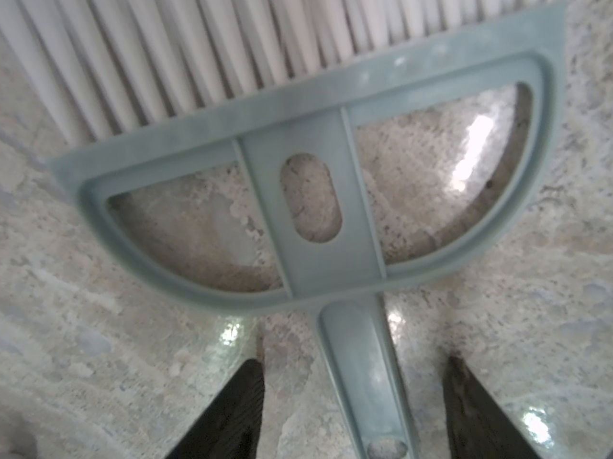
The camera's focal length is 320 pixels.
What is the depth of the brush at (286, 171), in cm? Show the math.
Actual size ~ 11.5 cm
Opposite edges: (52, 171), (541, 171)
Size in the image = 541 - 52 = 489 px
Distance = focal length * actual size / size in the image = 320 * 11.5 / 489 = 7.5 cm
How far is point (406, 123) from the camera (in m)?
0.071
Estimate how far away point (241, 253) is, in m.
0.085
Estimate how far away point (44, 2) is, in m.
0.068
